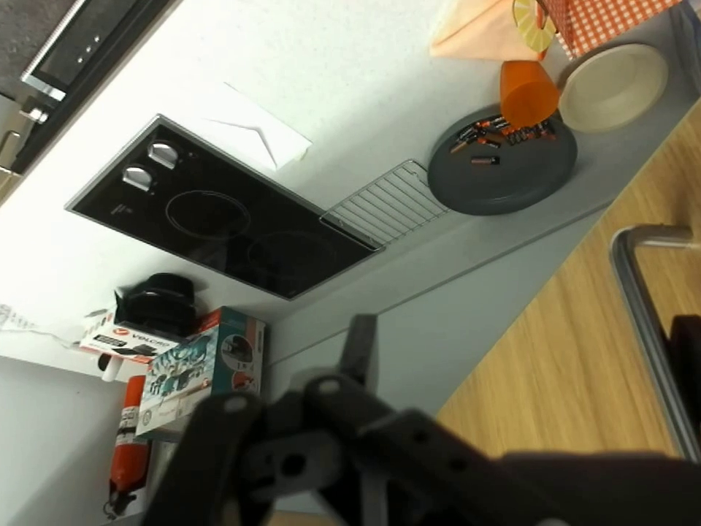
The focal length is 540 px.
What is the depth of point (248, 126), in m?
0.82
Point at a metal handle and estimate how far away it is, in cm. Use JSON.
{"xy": [9, 132], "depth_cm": 121.9}
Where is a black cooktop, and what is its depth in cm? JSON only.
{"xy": [177, 196], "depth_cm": 93.3}
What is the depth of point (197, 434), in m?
0.10
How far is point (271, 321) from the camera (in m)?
1.37
